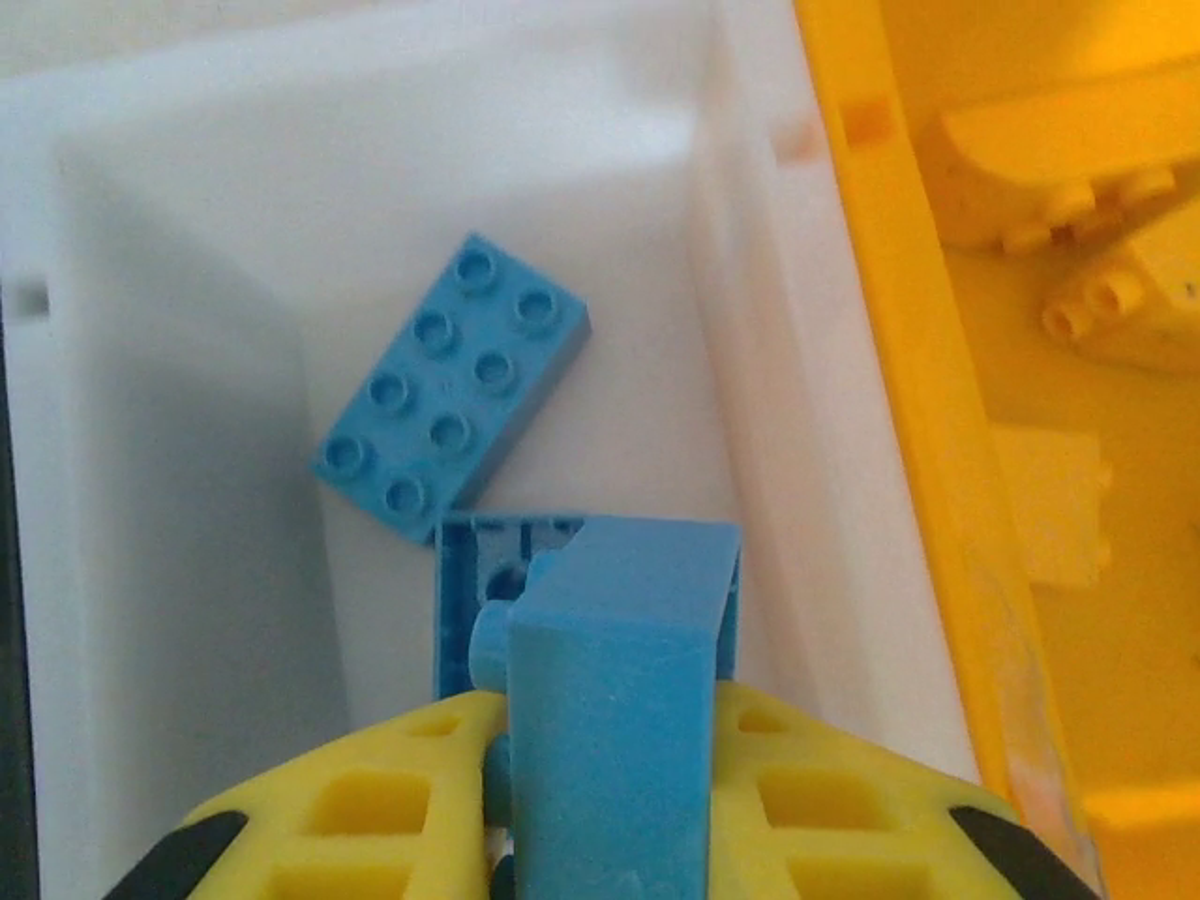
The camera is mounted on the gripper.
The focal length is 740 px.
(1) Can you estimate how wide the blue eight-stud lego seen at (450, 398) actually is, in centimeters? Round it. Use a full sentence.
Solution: The span of the blue eight-stud lego seen at (450, 398) from edge to edge is 3 centimeters.
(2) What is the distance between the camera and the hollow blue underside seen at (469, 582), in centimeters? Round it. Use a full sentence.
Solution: The distance from the camera to the hollow blue underside seen at (469, 582) is 15 centimeters.
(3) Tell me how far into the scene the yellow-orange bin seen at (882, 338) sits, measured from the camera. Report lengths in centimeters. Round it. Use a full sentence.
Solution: Relative to the camera, the yellow-orange bin seen at (882, 338) sits at a depth of 10 centimeters.
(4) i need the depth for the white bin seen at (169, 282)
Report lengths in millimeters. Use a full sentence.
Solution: Along the camera's viewing axis, the white bin seen at (169, 282) is 130 millimeters out.
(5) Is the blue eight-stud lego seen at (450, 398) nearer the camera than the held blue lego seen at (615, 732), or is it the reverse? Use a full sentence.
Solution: For the blue eight-stud lego seen at (450, 398) versus the held blue lego seen at (615, 732), closer to the camera is the held blue lego.
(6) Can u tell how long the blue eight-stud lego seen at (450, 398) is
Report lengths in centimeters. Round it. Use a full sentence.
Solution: The longest visible dimension of the blue eight-stud lego seen at (450, 398) is 6 centimeters.
